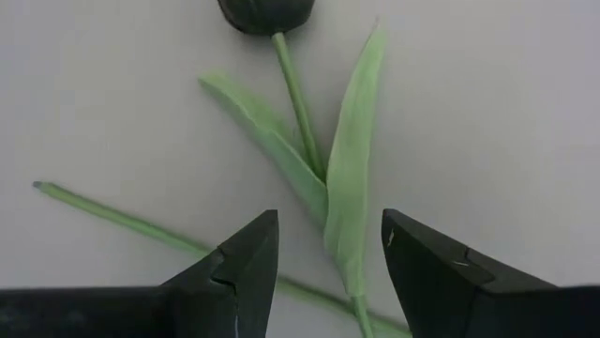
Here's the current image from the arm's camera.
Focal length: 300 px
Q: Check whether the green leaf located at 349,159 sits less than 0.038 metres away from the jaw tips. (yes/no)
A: Yes.
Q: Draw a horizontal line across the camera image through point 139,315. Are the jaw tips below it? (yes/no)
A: No.
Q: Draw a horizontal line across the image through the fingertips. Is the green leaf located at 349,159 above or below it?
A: Above.
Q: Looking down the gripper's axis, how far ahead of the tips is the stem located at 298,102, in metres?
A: Roughly 0.034 metres.
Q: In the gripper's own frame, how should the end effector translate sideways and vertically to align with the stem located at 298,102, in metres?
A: Left 0.012 metres / up 0.037 metres.
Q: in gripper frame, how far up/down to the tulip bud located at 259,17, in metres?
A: Up 0.069 metres.
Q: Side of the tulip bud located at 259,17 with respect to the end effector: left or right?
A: Left.
